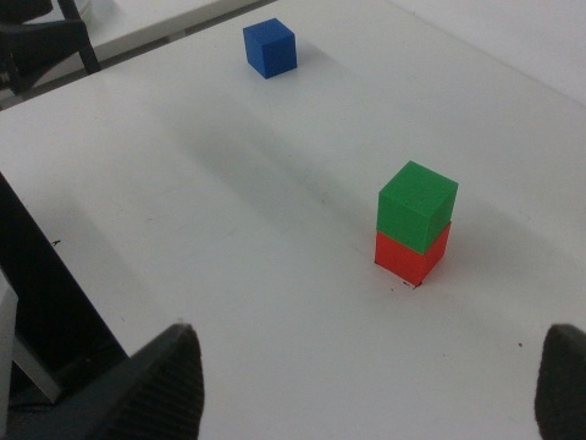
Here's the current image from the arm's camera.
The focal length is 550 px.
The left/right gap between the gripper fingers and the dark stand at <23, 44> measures 23.4 cm left.
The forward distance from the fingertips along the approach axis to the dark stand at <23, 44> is 31.3 cm.
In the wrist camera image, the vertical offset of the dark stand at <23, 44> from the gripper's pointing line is 5.5 cm up.
